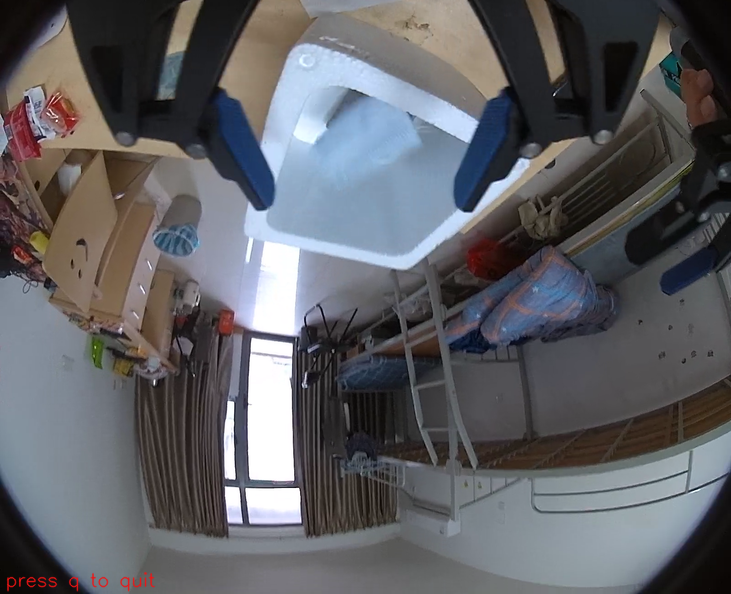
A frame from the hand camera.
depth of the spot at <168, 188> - 1.21 m
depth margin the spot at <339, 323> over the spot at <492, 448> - 1.32 m
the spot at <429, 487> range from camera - 2.71 m
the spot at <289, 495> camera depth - 2.71 m
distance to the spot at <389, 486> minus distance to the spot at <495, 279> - 1.39 m
